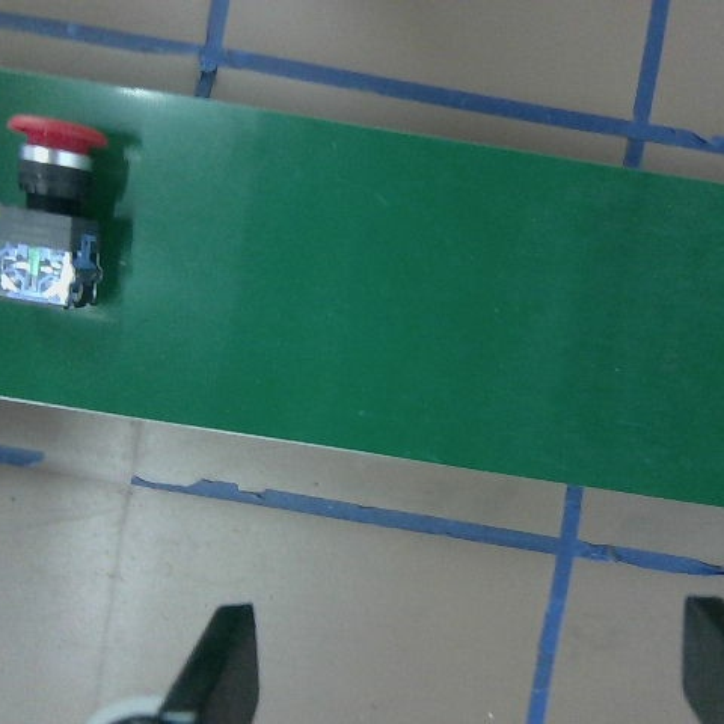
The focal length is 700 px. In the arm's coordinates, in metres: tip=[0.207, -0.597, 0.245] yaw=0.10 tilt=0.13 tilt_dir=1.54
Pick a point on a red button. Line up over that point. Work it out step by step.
Red button: at (46, 131)
Spot straight below the gripper: (429, 471)
Error right in the picture ≈ -0.168 m
Error up in the picture ≈ 0.166 m
Picture right, in the arm's axes = (cos(yaw), sin(yaw)) = (cos(0.10), sin(0.10)) = (0.995, 0.100)
Picture up, in the arm's axes = (-sin(yaw), cos(yaw)) = (-0.100, 0.995)
Move = error right × picture right + error up × picture up = -0.168 × (0.995, 0.100) + 0.166 × (-0.100, 0.995) = (-0.184, 0.148) m
Goal = tip + move = (0.207, -0.597) + (-0.184, 0.148) = (0.023, -0.449) m
Length of the move = √((-0.184)² + 0.148²) = 0.236 m
Lined up already (within 0.02 m)? 0.236 ≥ 0.02, so no
